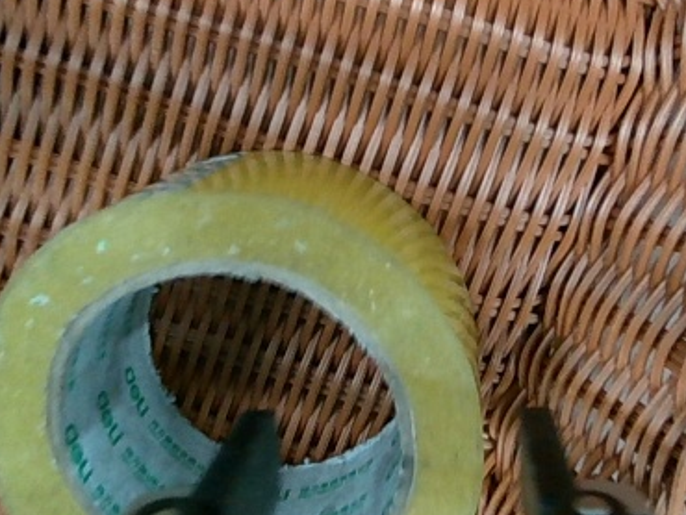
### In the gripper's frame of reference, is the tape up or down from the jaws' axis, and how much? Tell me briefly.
0.4 cm up in the tool frame.

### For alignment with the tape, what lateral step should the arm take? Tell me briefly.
Around 7.1 cm to the left.

